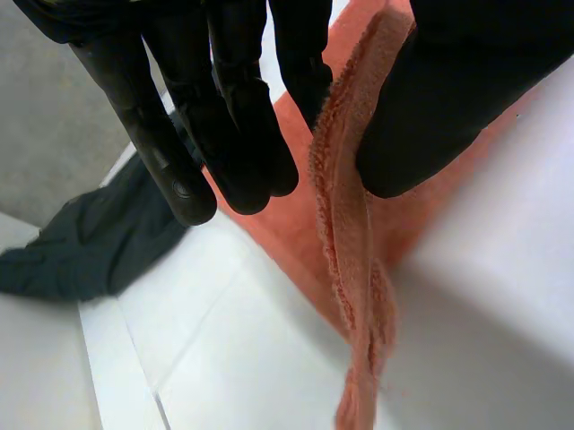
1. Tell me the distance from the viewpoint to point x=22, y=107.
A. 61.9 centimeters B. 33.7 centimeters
A
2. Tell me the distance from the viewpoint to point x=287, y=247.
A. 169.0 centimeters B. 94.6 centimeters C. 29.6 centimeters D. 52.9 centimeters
C
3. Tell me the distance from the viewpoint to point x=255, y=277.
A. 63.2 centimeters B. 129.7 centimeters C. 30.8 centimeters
C
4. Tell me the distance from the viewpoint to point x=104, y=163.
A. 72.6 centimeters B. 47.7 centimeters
A
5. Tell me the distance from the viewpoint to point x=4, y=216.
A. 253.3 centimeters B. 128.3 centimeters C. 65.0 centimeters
C
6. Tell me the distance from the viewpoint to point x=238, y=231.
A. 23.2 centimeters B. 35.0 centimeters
B
